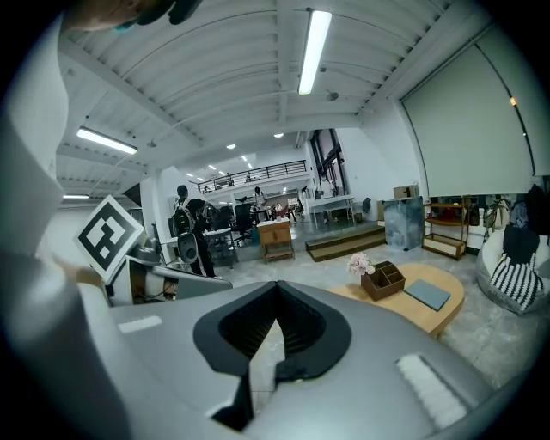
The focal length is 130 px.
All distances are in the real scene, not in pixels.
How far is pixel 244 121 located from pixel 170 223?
296.1cm

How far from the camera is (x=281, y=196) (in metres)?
4.67

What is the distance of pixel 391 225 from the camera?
1692 millimetres

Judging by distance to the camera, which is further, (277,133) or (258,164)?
(258,164)

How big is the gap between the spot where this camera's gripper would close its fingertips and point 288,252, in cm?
242.0

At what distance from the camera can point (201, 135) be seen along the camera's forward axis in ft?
7.18

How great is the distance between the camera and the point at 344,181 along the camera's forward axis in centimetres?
415.3

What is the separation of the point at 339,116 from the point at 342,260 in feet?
9.53

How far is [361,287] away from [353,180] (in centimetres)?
340.1

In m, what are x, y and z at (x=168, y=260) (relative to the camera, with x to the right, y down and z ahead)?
(-2.657, 1.029, 2.549)

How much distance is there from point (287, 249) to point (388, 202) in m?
2.00

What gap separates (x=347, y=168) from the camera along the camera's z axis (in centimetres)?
334.1

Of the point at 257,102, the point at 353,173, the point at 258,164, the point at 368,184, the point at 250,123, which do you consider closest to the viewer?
the point at 257,102

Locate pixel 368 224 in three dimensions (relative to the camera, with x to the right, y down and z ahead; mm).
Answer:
(1970, 129, 2465)

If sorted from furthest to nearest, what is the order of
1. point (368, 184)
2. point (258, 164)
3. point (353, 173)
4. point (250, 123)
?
point (258, 164) > point (353, 173) > point (368, 184) > point (250, 123)

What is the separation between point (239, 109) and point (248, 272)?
110.23 inches

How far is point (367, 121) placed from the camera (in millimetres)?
2029

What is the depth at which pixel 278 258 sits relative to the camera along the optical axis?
2.49 metres

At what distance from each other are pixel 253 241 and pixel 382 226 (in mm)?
2840

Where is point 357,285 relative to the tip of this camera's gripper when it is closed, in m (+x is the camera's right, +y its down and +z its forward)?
(0.472, 0.331, 0.520)

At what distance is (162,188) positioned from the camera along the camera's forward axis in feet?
8.76

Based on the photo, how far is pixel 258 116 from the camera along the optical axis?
2.06 meters

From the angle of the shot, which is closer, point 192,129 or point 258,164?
point 192,129

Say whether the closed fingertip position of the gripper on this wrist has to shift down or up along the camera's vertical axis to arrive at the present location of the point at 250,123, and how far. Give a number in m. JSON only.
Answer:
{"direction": "up", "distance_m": 1.955}

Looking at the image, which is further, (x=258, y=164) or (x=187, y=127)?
(x=258, y=164)

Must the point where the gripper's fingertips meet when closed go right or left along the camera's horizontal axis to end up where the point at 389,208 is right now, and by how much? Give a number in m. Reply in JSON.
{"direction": "right", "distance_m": 1.797}

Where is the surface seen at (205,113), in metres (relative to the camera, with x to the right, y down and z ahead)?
(-1.114, -1.650, 1.561)
